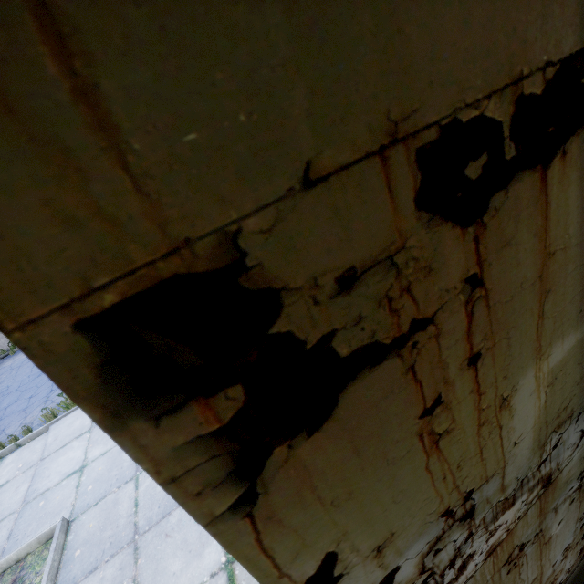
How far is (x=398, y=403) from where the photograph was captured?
67cm

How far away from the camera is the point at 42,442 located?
6.19m

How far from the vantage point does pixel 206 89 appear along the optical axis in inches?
13.6

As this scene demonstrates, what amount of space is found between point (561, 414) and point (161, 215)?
157 cm

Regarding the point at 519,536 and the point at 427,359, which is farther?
the point at 519,536

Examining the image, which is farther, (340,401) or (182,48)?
(340,401)

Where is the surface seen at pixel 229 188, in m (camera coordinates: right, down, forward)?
(-0.08, -0.14, 0.39)

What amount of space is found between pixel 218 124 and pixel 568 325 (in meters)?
1.22

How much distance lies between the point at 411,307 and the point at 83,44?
0.62m

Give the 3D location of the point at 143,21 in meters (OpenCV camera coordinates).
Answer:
(-0.16, -0.28, 0.31)

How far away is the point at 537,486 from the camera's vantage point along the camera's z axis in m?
1.24

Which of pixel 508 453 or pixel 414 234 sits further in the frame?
pixel 508 453

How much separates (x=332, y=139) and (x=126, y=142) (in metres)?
0.27

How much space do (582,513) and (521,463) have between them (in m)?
1.26

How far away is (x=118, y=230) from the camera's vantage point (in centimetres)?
34

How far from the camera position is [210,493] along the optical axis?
0.50 m

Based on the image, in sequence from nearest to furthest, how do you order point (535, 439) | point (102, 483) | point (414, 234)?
point (414, 234)
point (535, 439)
point (102, 483)

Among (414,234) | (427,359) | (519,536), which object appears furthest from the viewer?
(519,536)

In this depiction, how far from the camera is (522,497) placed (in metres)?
1.19

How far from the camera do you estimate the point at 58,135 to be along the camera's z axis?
0.30 m

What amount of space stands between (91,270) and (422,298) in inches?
22.7

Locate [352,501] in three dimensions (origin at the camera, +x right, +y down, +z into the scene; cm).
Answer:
(14, 49, 68)

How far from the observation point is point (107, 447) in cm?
526
